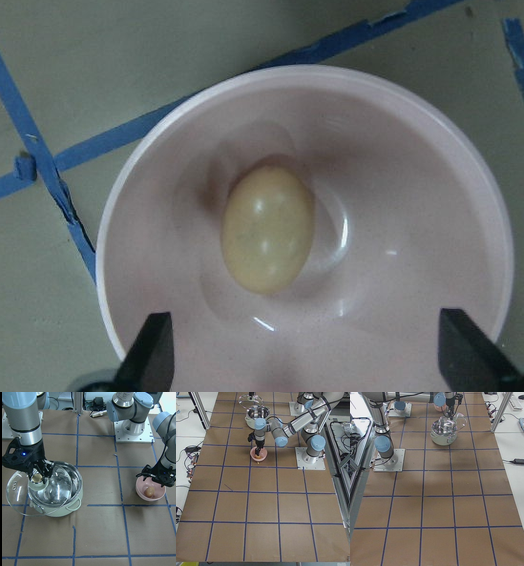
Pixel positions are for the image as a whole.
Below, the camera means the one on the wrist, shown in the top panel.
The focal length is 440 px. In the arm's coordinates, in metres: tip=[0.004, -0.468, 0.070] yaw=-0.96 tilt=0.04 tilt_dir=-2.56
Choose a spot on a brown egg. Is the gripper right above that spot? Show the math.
Brown egg: at (266, 230)
Where the gripper would land: (296, 280)
Offset right in the image ≈ -0.012 m
Offset up in the image ≈ 0.024 m
Image right, in the arm's axes = (cos(yaw), sin(yaw)) = (cos(-0.96), sin(-0.96)) = (0.574, -0.819)
Image up, in the arm's axes = (-sin(yaw), cos(yaw)) = (0.819, 0.574)
Move = offset right · image right + offset up · image up = -0.012 · (0.574, -0.819) + 0.024 · (0.819, 0.574) = (0.013, 0.024) m
Goal = tip + move = (0.004, -0.468) + (0.013, 0.024) = (0.017, -0.444) m
Distance to move = √(0.013² + 0.024²) = 0.027 m
Lined up (within 0.02 m)? 0.027 ≥ 0.02, so no
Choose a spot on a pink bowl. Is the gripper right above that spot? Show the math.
Pink bowl: at (418, 182)
Where the gripper would land: (296, 280)
Offset right in the image ≈ 0.056 m
Offset up in the image ≈ 0.042 m
Image right, in the arm's axes = (cos(yaw), sin(yaw)) = (cos(-0.96), sin(-0.96)) = (0.574, -0.819)
Image up, in the arm's axes = (-sin(yaw), cos(yaw)) = (0.819, 0.574)
Move = offset right · image right + offset up · image up = 0.056 · (0.574, -0.819) + 0.042 · (0.819, 0.574) = (0.067, -0.022) m
Goal = tip + move = (0.004, -0.468) + (0.067, -0.022) = (0.071, -0.490) m
Distance to move = √(0.067² + (-0.022)²) = 0.071 m
Lined up (within 0.02 m)? 0.071 ≥ 0.02, so no
